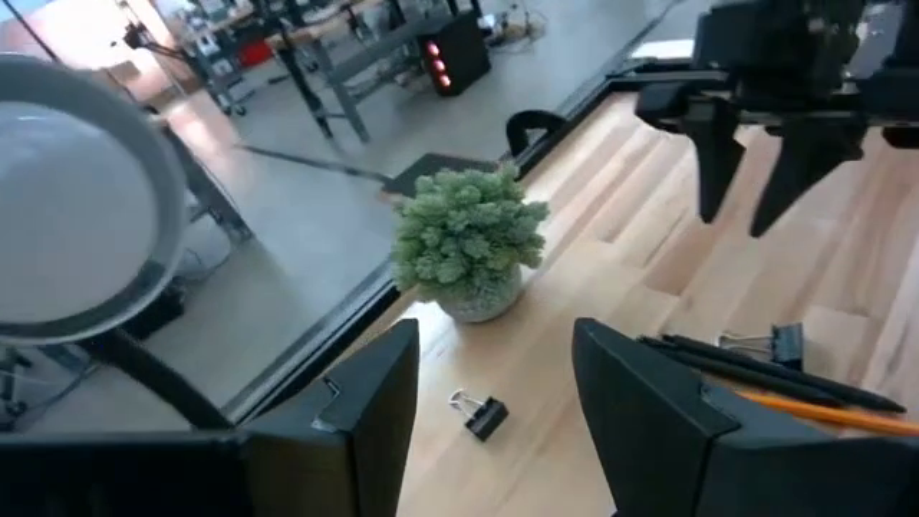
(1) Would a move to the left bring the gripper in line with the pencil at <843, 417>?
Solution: No.
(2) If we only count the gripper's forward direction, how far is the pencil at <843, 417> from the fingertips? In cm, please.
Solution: Still 13.9 centimetres.
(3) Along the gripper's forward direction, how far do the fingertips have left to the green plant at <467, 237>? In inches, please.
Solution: Something like 10.9 inches.
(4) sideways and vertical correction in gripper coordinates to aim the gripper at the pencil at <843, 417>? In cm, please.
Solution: Aligning the claw with the pencil at <843, 417> in the end effector's frame takes 22.6 centimetres to the right and 13.2 centimetres down.
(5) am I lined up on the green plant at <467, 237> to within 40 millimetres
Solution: No.
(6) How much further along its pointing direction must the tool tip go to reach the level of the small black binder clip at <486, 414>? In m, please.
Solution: Close to 0.210 metres.
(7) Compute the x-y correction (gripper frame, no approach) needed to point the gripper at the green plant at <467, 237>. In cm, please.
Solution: The gripper should go 0.7 centimetres to the left and 5.8 centimetres down.
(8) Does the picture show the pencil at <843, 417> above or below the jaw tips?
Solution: In the picture, the pencil at <843, 417> is below the jaw tips.
